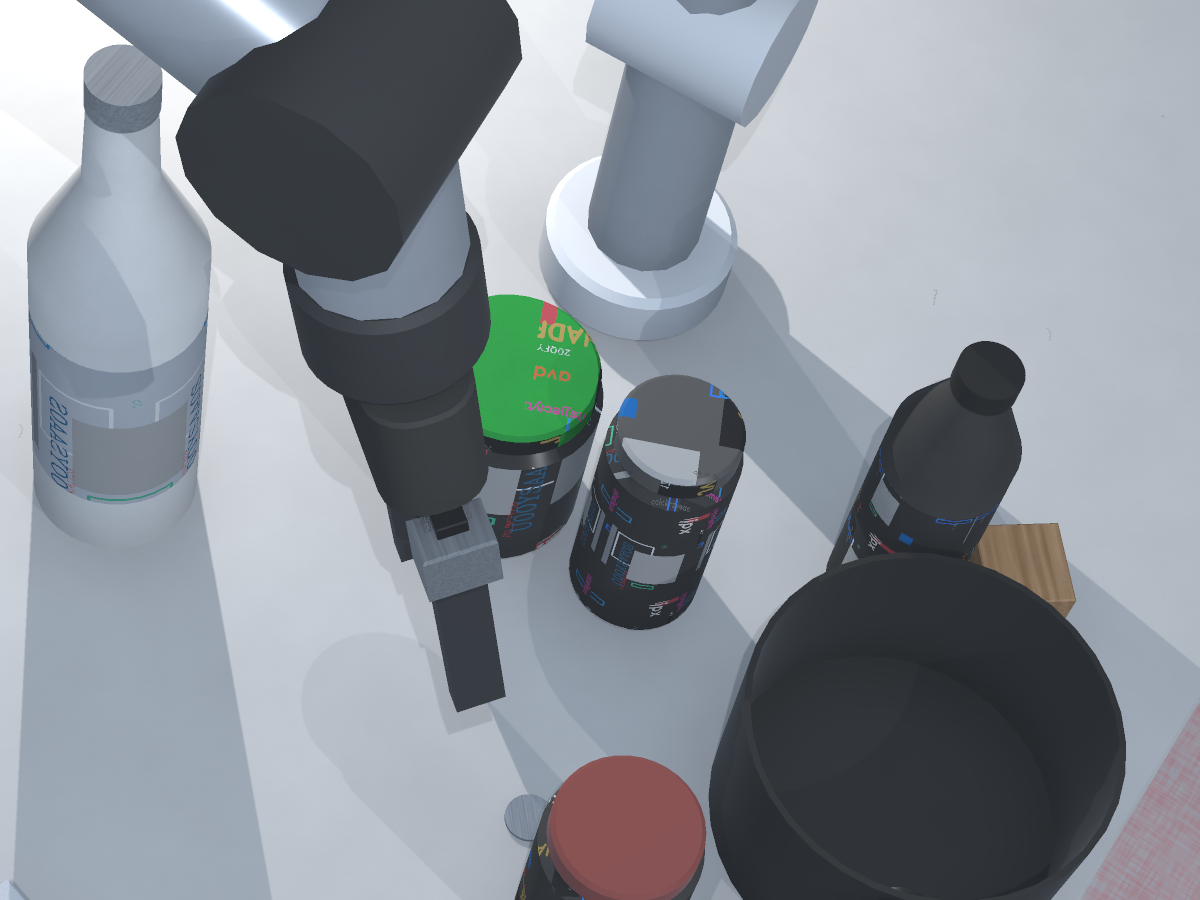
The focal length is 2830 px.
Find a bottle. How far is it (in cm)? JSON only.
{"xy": [117, 322], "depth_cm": 115.8}
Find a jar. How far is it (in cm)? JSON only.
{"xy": [617, 836], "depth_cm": 116.3}
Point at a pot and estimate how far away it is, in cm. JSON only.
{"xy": [916, 741], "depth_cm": 132.3}
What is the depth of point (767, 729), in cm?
131.4
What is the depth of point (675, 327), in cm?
141.5
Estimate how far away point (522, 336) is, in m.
1.282
